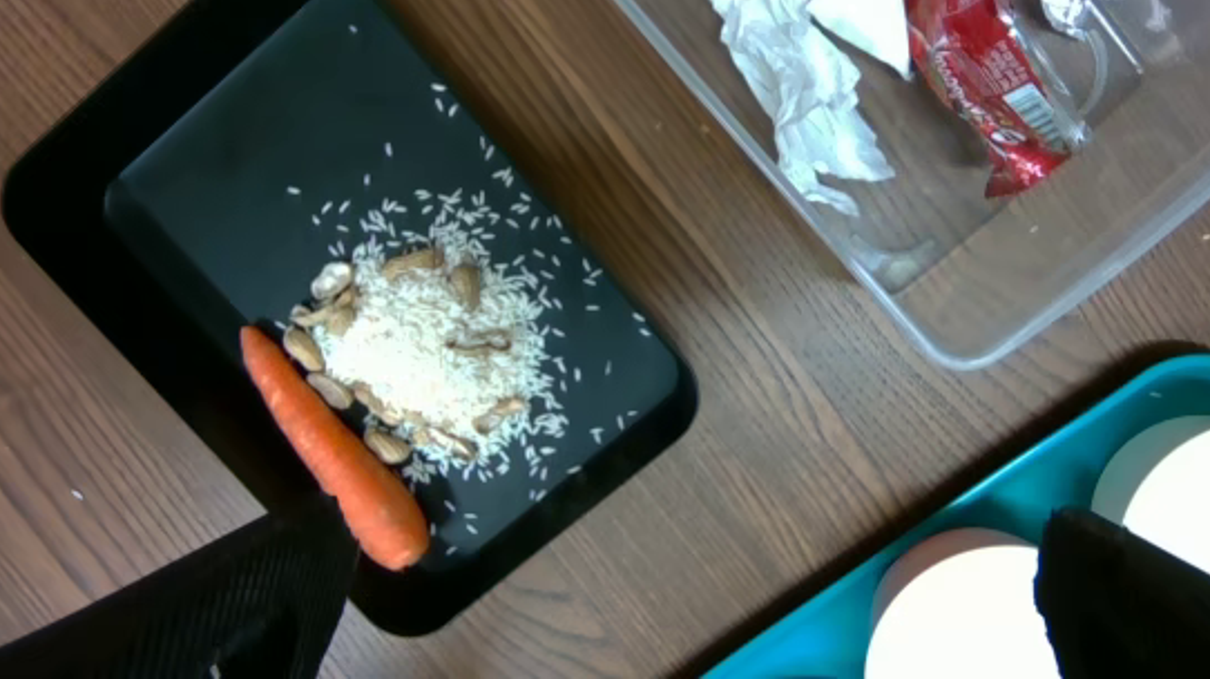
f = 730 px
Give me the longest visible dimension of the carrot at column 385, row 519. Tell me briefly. Tip to tip, the carrot at column 385, row 519 measures about 13.0cm.
